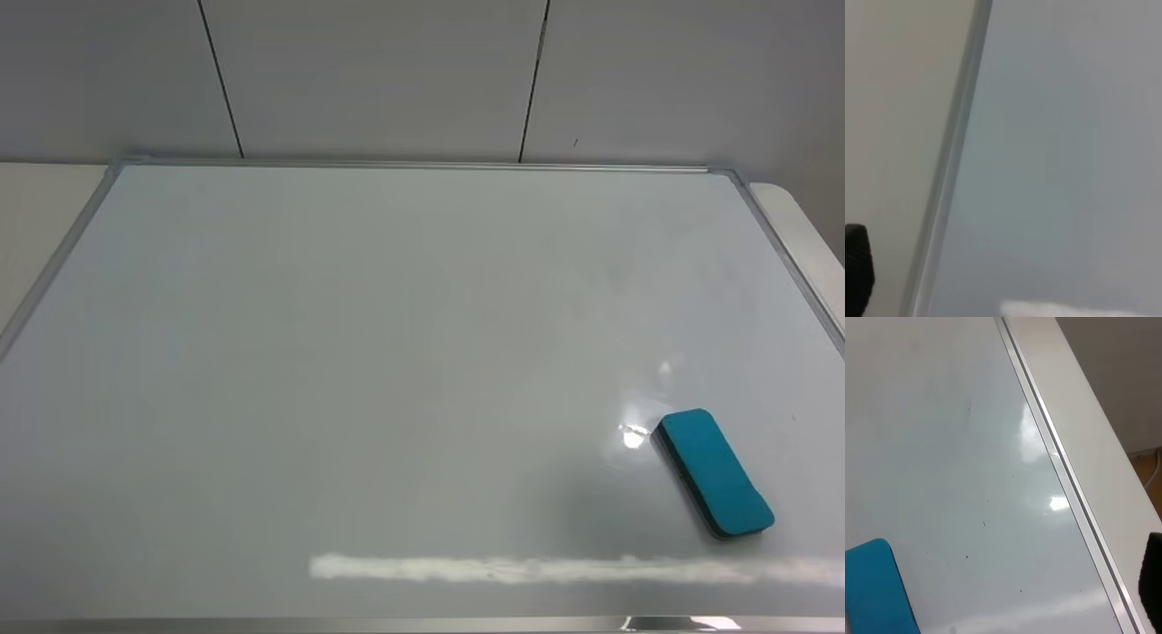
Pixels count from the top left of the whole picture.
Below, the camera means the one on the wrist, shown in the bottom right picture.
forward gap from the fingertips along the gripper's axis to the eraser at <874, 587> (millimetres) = 182
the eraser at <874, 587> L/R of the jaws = left
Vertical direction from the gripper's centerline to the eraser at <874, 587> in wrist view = down
